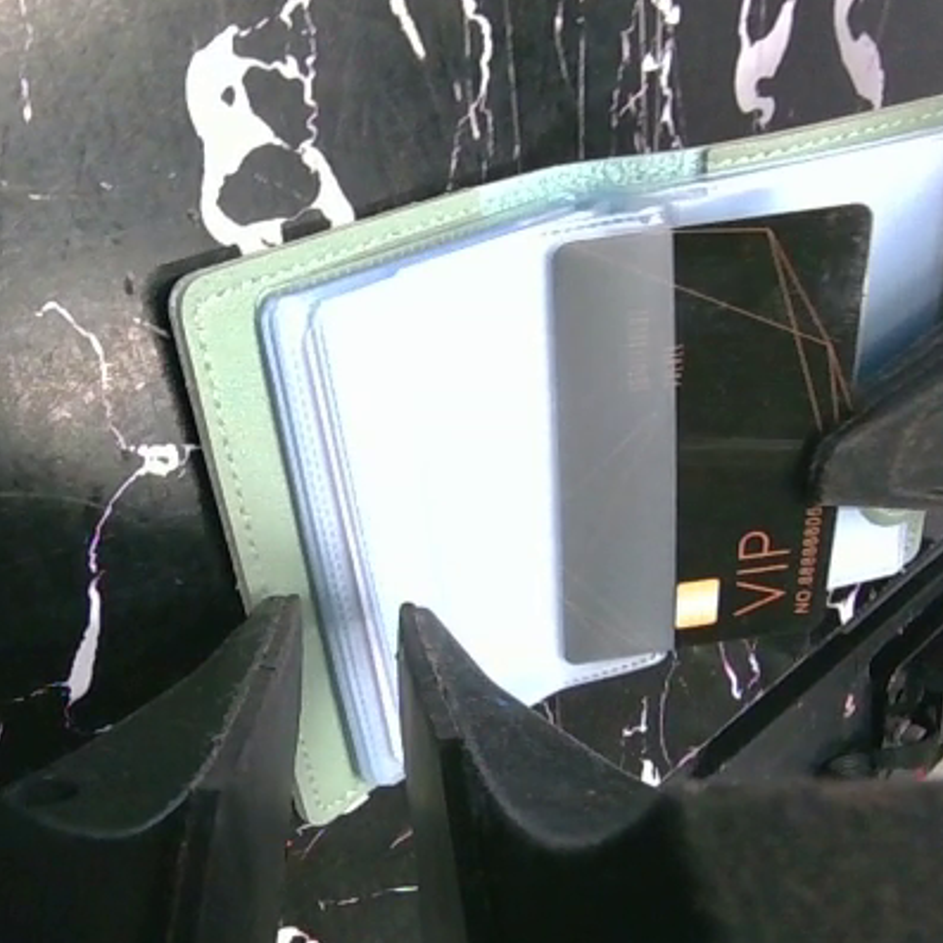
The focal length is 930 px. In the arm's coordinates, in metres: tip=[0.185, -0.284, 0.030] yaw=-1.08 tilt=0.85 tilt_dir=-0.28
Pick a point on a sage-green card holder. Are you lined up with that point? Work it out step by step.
Sage-green card holder: pixel (910, 162)
Spot straight below the gripper: (312, 609)
Gap right in the image ≈ 0.104 m
Gap up in the image ≈ 0.074 m
Image right, in the arm's axes = (cos(yaw), sin(yaw)) = (cos(-1.08), sin(-1.08)) = (0.471, -0.882)
Image up, in the arm's axes = (-sin(yaw), cos(yaw)) = (0.882, 0.471)
Move = gap right × image right + gap up × image up = 0.104 × (0.471, -0.882) + 0.074 × (0.882, 0.471) = (0.114, -0.057) m
Target = tip + move = (0.185, -0.284) + (0.114, -0.057) = (0.299, -0.341) m
Distance to move = √(0.114² + (-0.057)²) = 0.127 m
Lined up (within 0.02 m)? 0.127 ≥ 0.02, so no
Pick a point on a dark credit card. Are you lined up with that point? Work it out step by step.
Dark credit card: pixel (768, 286)
Spot straight below the gripper: (312, 609)
Gap right in the image ≈ 0.072 m
Gap up in the image ≈ 0.052 m
Image right, in the arm's axes = (cos(yaw), sin(yaw)) = (cos(-1.08), sin(-1.08)) = (0.471, -0.882)
Image up, in the arm's axes = (-sin(yaw), cos(yaw)) = (0.882, 0.471)
Move = gap right × image right + gap up × image up = 0.072 × (0.471, -0.882) + 0.052 × (0.882, 0.471) = (0.080, -0.039) m
Target = tip + move = (0.185, -0.284) + (0.080, -0.039) = (0.265, -0.323) m
Distance to move = √(0.080² + (-0.039)²) = 0.089 m
Lined up (within 0.02 m)? 0.089 ≥ 0.02, so no
